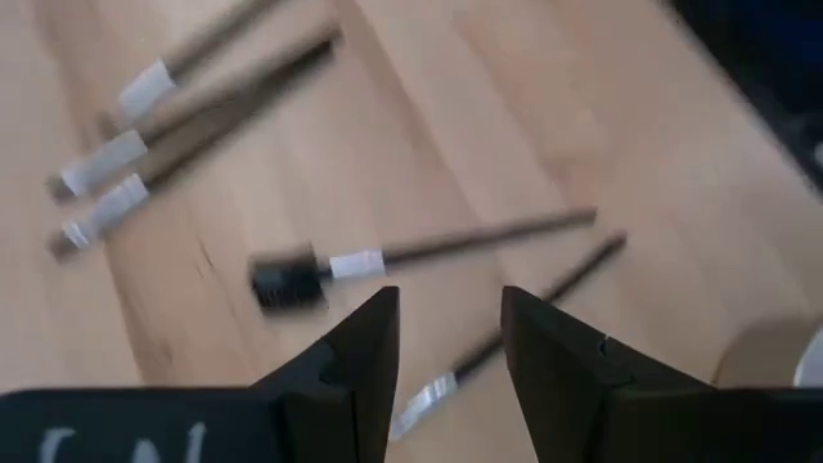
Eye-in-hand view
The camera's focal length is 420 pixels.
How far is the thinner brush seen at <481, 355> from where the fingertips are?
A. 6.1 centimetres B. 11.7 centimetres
A
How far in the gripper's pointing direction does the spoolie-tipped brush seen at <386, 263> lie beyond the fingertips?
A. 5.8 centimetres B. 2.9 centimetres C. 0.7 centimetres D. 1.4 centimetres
A
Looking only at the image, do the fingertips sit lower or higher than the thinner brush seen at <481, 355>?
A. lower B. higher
B
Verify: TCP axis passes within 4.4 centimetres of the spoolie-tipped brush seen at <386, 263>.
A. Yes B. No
A
